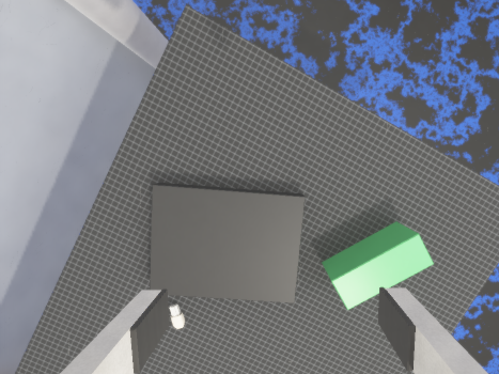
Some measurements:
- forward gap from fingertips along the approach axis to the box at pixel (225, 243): 28.8cm.
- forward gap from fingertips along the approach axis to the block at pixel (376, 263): 25.5cm.
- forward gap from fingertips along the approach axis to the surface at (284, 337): 32.3cm.
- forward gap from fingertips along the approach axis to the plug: 30.2cm.
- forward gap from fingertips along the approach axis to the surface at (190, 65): 31.5cm.
